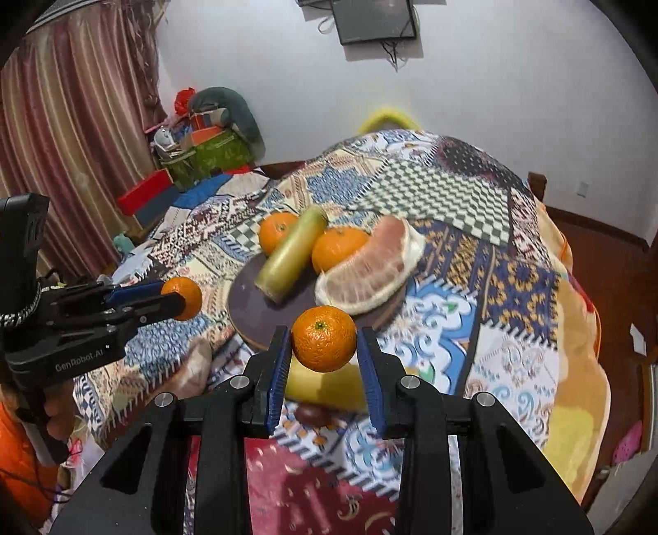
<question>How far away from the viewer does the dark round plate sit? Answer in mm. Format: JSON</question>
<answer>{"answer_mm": 276}</answer>
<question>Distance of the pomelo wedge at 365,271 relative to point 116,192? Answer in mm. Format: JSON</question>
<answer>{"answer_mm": 1965}</answer>
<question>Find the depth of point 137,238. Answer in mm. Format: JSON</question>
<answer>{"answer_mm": 940}</answer>
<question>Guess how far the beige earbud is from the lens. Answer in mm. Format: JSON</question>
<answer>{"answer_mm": null}</answer>
